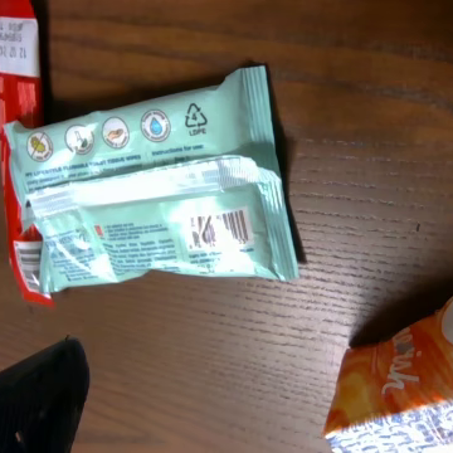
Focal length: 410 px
[INFO] longest side of the barcode at pixel column 219, row 228: 1.0 inches.
[INFO] grip width for the teal packet at pixel column 189, row 218: 1.7 inches.
